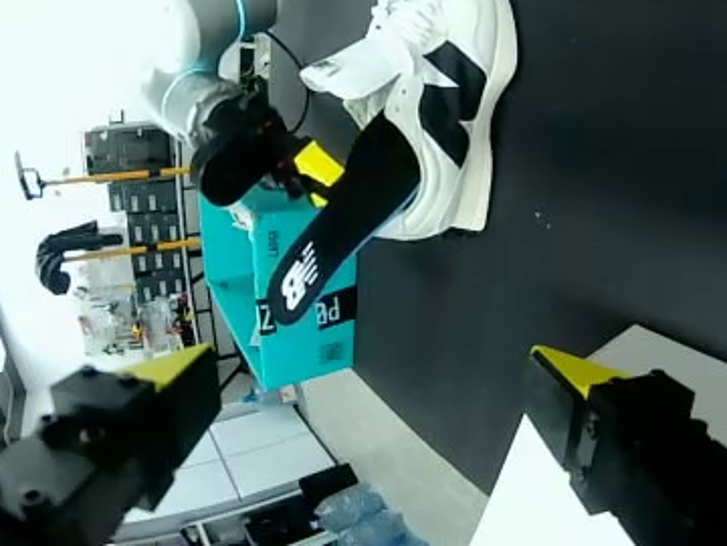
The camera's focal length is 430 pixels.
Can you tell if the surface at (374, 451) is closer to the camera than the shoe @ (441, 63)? no
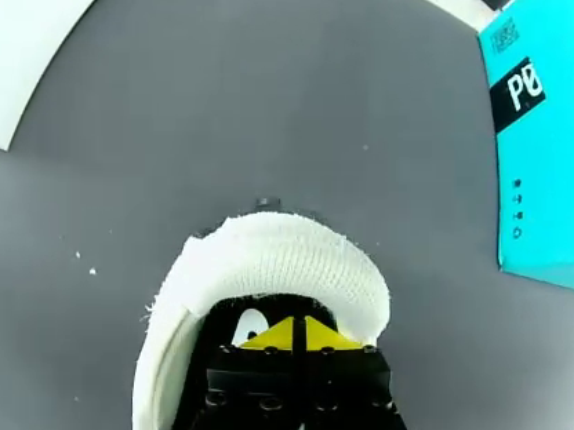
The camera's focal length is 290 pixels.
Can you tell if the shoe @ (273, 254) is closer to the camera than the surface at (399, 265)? yes
